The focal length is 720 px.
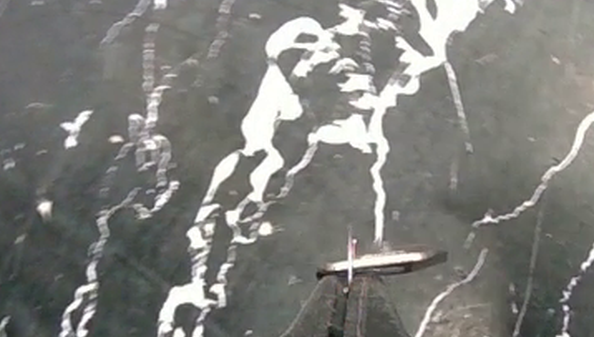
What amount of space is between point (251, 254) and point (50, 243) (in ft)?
0.294

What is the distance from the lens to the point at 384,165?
23.9cm

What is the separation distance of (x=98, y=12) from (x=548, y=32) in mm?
171

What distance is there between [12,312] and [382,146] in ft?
0.558

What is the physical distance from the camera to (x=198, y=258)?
26.8 cm

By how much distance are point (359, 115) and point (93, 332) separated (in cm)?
13.5

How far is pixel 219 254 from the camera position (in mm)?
265

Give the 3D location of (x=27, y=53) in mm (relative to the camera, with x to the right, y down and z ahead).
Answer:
(-107, -45, 307)

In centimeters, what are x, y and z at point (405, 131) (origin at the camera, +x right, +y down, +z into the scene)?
(3.7, -1.2, 23.7)

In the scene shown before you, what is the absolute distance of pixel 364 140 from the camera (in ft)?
0.797

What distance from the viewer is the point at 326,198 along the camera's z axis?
24.8 centimetres

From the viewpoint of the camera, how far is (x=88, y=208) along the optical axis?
290mm

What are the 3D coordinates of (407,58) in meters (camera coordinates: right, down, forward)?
(0.037, -0.036, 0.238)

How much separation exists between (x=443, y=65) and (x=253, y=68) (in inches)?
2.74

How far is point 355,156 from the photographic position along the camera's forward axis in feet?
0.800

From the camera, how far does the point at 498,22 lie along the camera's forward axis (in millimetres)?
226

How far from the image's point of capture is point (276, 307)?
0.254 meters
